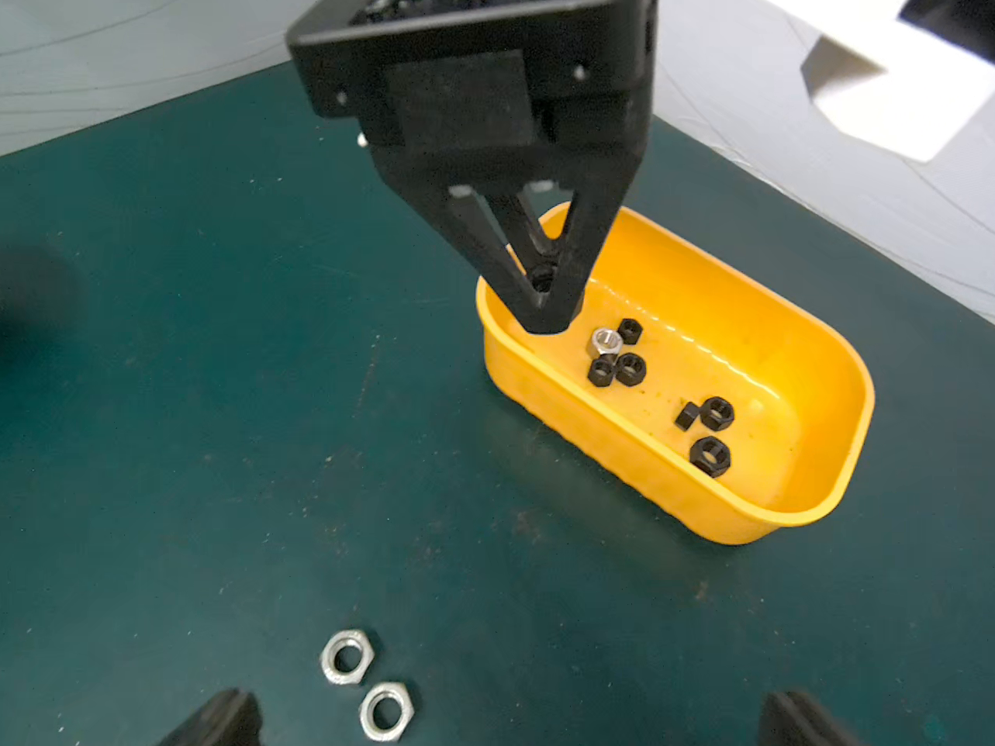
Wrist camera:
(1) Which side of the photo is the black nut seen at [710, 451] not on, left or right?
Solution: left
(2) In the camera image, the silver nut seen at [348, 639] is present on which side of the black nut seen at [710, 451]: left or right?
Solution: left
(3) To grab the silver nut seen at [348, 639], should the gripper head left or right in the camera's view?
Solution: left
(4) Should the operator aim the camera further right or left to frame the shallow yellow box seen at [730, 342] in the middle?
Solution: right
